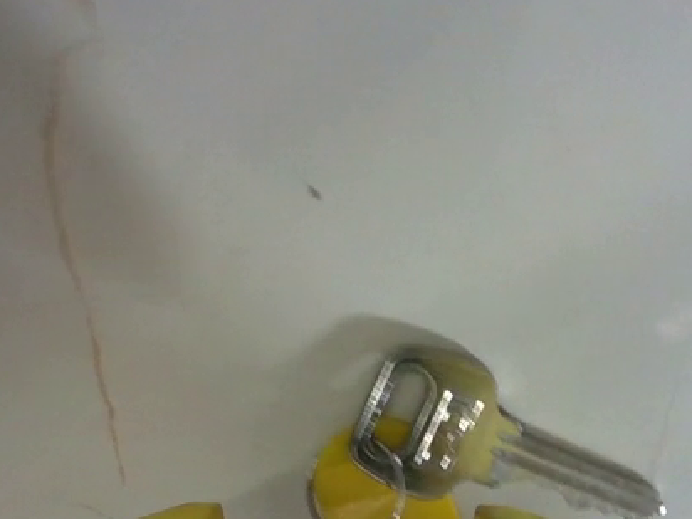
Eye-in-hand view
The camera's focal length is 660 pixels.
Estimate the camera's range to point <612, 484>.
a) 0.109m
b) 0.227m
a)
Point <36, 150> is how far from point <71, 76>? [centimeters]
1.3cm
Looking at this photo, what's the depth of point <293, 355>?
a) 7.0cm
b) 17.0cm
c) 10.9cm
c)
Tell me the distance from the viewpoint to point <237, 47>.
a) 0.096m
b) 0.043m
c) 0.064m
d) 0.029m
a)
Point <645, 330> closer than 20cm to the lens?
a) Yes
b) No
a)
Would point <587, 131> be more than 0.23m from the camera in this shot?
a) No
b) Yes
a)
